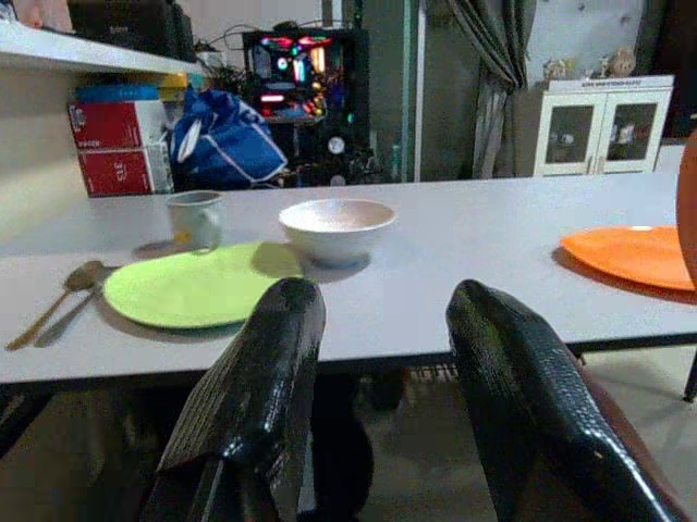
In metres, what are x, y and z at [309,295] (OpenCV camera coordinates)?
(-0.008, 0.007, 0.086)

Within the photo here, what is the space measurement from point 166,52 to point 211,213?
2.694ft

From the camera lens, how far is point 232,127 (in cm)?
107.3

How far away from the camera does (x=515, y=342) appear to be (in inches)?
2.79

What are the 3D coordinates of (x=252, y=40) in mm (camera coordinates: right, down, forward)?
(-321, -694, 1395)

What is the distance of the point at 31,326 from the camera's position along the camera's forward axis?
1.440ft

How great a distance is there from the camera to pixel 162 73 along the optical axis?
3.369 feet

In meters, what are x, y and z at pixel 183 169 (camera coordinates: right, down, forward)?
(-0.406, -0.219, 1.058)

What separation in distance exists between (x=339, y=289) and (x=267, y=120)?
0.955m

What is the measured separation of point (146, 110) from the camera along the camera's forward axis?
3.285ft

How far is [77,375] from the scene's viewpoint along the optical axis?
0.363 metres

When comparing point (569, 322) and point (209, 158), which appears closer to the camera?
point (569, 322)

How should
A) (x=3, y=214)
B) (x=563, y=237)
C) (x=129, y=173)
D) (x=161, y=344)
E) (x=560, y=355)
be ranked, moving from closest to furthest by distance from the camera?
(x=560, y=355), (x=161, y=344), (x=563, y=237), (x=3, y=214), (x=129, y=173)

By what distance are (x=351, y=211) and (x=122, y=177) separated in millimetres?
645

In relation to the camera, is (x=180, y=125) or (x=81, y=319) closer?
(x=81, y=319)

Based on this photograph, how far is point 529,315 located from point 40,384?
41.5cm

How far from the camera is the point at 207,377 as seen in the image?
0.067 metres

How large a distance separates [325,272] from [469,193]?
48.7 cm

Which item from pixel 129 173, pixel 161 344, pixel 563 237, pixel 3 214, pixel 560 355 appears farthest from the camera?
pixel 129 173

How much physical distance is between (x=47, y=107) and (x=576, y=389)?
109.0 centimetres

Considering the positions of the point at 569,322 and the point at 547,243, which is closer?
the point at 569,322

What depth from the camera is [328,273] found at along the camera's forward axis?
21.45 inches

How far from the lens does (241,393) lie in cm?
6.2
